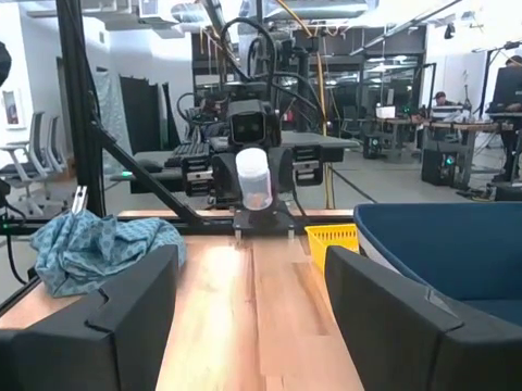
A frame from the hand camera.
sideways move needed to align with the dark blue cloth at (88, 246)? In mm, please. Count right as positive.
-205
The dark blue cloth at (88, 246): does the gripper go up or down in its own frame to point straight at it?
down
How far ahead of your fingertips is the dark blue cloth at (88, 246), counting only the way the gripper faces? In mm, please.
350
